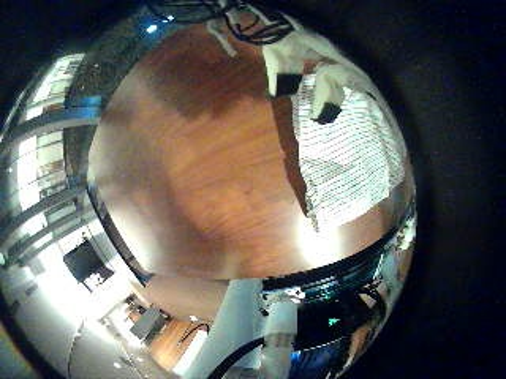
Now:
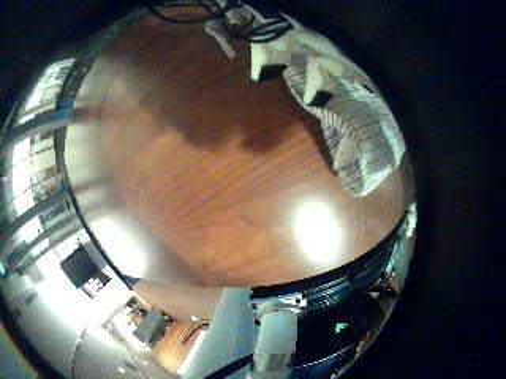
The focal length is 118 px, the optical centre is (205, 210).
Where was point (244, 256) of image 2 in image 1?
[268, 256]
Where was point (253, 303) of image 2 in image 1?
[263, 294]
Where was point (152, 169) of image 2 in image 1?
[220, 203]
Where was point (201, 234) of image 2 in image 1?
[245, 243]
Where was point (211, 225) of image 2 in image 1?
[253, 238]
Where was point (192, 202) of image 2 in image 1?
[244, 225]
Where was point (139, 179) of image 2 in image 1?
[207, 206]
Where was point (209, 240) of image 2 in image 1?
[249, 246]
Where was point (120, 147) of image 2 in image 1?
[191, 180]
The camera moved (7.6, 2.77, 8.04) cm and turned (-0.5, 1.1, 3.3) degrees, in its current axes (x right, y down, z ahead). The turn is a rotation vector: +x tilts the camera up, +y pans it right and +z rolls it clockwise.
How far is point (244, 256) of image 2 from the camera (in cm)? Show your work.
Same point in image 1: (268, 256)
Lens distortion: too large to triangulate
Depth by eye ≈ 11.7 cm
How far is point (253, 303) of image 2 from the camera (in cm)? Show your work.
Same point in image 1: (263, 294)
Lens distortion: too large to triangulate
Depth by eye ≈ 21.9 cm
